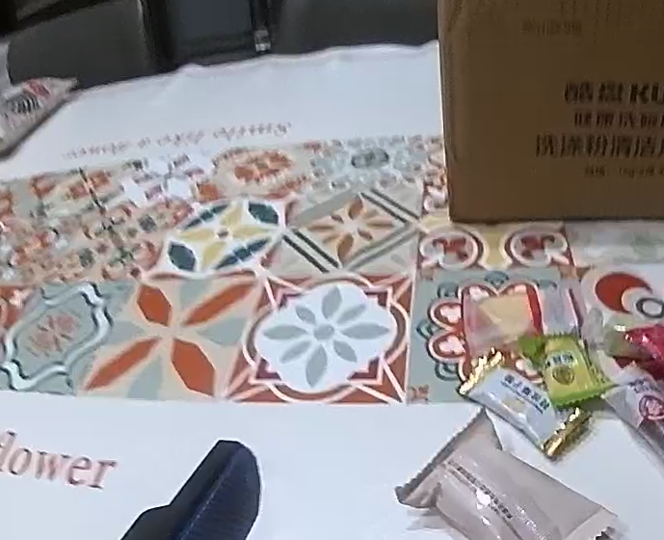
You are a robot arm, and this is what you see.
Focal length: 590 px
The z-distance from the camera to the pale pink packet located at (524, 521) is 17.8 centimeters.
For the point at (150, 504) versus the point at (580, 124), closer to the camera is the point at (150, 504).
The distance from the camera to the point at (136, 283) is 37.7 centimeters.
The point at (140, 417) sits 28.0 centimeters from the camera.
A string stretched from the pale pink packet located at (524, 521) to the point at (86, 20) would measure 100.6 centimeters.
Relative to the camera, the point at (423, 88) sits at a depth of 58.6 centimeters.
